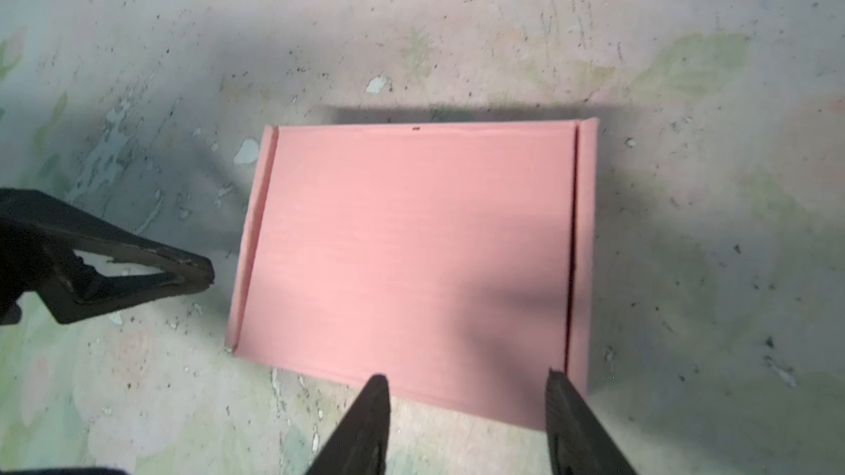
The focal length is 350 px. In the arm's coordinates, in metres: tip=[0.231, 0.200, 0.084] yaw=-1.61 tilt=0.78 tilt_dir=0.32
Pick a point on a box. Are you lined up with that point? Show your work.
Box: at (412, 243)
Spot straight below the gripper: (488, 367)
Gap right in the picture: about -0.030 m
Gap up in the picture: about 0.042 m
Picture right, in the arm's axes = (cos(yaw), sin(yaw)) = (cos(-1.61), sin(-1.61)) = (-0.039, -0.999)
Picture up, in the arm's axes = (-sin(yaw), cos(yaw)) = (0.999, -0.039)
Move = gap right * picture right + gap up * picture up = -0.030 * (-0.039, -0.999) + 0.042 * (0.999, -0.039) = (0.043, 0.028) m
Goal = tip + move = (0.231, 0.200) + (0.043, 0.028) = (0.274, 0.228) m
Length of the move = sqrt(0.043^2 + 0.028^2) = 0.051 m
Lined up (within 0.02 m)? 0.051 >= 0.02, so no
